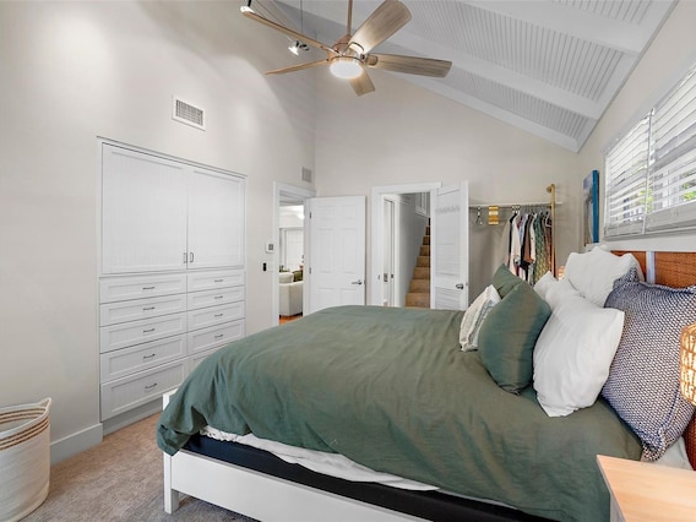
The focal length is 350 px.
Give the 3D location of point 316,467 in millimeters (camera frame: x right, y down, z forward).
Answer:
(-120, 815, 1404)

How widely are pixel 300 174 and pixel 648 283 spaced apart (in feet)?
13.1

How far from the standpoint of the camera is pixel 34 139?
2153 millimetres

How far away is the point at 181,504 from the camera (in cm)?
182

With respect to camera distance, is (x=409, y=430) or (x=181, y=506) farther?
(x=181, y=506)

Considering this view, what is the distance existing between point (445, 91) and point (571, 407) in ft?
13.0

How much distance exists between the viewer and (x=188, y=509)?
5.84 feet

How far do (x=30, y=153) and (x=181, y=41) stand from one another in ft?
5.25

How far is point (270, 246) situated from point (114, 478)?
98.8 inches

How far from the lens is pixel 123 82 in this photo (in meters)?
2.63

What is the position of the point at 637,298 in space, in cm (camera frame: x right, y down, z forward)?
(99, 13, 116)

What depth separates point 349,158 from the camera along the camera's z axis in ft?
15.8

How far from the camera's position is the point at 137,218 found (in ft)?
9.01

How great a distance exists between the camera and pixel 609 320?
1.07 meters

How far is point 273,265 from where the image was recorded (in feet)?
13.7

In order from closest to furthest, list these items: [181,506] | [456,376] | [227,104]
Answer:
[456,376] < [181,506] < [227,104]

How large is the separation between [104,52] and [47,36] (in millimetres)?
346

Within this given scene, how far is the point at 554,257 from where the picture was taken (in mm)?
3577

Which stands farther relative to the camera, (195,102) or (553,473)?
(195,102)

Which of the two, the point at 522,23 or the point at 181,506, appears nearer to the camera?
the point at 181,506

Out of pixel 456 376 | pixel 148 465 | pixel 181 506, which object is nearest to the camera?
pixel 456 376

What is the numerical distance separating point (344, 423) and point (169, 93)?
9.69 feet

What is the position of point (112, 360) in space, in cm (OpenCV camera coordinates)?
(-165, 70, 257)
